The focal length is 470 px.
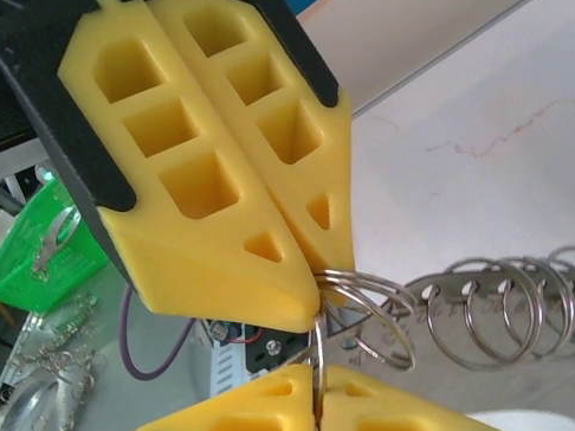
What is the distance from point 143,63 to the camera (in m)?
0.083

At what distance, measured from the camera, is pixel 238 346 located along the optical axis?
0.459 m

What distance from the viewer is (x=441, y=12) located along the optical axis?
0.648 meters

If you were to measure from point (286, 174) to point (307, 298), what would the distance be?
21 mm

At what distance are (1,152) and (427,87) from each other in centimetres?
52.0

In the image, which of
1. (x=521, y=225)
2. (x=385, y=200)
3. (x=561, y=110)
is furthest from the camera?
(x=385, y=200)

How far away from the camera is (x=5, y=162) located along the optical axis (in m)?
0.122

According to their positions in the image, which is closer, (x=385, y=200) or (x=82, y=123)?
(x=82, y=123)

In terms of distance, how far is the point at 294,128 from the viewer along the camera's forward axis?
9.0cm

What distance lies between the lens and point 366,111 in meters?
0.608

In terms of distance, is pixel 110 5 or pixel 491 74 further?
pixel 491 74

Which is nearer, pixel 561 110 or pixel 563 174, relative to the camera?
pixel 563 174

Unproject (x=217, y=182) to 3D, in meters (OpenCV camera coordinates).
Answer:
(-0.012, -0.006, 0.082)

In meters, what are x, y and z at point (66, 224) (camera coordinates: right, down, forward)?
(-0.339, 0.014, 0.730)

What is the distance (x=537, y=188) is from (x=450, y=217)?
0.240 ft

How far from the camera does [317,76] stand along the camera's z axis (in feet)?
0.289

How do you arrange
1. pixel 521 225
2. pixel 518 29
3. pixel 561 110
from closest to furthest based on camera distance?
1. pixel 521 225
2. pixel 561 110
3. pixel 518 29

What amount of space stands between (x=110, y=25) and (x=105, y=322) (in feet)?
2.135

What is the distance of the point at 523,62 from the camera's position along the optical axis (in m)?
0.475

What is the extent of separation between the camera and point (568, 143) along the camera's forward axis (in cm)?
36.9

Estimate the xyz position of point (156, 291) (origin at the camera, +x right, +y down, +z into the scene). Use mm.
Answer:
(-23, 14, 84)

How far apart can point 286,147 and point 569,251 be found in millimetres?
294
